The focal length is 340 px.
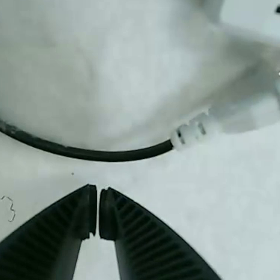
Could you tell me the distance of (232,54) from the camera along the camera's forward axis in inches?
4.72

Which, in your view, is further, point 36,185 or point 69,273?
point 36,185

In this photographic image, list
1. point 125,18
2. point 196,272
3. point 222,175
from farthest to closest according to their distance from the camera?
point 222,175, point 125,18, point 196,272

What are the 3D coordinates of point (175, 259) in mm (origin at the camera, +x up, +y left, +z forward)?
(-33, -10, 93)

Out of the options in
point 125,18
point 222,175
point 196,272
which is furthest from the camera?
point 222,175

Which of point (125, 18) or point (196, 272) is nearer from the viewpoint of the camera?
point (196, 272)

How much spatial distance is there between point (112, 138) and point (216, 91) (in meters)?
0.043

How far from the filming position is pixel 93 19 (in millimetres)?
114

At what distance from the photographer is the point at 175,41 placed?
11.8 centimetres

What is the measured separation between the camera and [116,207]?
0.388ft

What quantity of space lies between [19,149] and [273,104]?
0.321ft

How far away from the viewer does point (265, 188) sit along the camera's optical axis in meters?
0.149

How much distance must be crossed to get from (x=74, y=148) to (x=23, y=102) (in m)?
0.027

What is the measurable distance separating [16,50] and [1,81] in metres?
0.014

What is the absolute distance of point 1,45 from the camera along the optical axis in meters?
0.118

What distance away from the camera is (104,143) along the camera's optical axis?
0.450 ft

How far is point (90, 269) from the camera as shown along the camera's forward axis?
179mm

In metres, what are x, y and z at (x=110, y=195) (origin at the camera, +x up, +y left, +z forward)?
(-0.021, 0.011, 0.126)

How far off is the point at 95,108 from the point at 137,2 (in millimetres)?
40

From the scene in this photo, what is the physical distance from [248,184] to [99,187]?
0.064 metres

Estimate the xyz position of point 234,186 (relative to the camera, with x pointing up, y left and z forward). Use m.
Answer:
(-0.020, -0.040, 0.148)

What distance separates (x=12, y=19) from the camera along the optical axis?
0.374 ft

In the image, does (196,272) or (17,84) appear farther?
(17,84)
